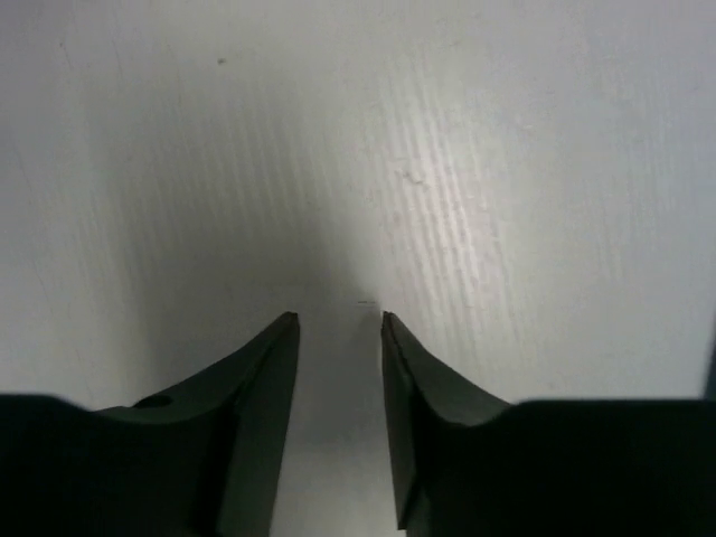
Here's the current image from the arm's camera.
How far is point (x=376, y=348) from where the picture was taken?
approximately 16.2 cm
Find the distance between point (x=324, y=403) and the camera.
approximately 16.5 cm
What's the distance from my viewpoint to point (x=205, y=244)?
approximately 15.6 cm
Estimate the distance between the camera and point (x=561, y=255).
approximately 16.0 cm
Depth reading at point (x=11, y=368)?
approximately 16.0 cm
Estimate depth: point (x=562, y=294).
approximately 16.1 cm
